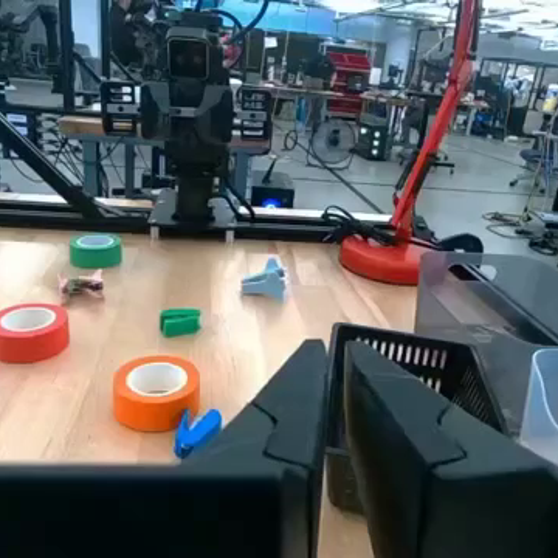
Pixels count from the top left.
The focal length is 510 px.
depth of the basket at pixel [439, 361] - 0.398 m
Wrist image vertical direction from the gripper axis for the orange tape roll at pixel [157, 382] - down
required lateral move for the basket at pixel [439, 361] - right
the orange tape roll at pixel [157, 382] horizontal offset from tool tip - 0.113 m left
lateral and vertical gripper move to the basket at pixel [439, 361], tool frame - 0.106 m right, 0.147 m down
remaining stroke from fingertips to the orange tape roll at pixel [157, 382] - 0.233 m
